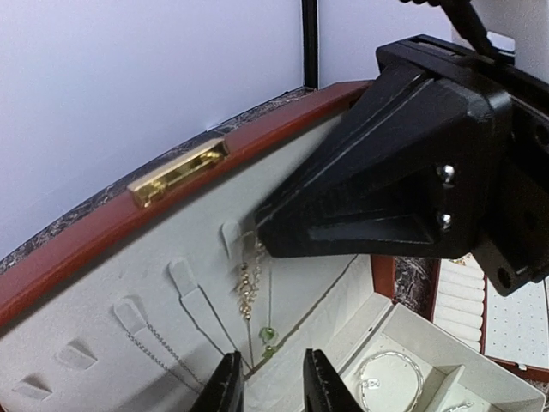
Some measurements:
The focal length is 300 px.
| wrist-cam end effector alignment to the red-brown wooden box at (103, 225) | Left by 4.9 centimeters / up by 5.2 centimeters |
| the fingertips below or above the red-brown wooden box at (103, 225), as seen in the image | Below |
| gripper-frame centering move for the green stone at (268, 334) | Left by 0.2 centimeters / down by 3.4 centimeters |
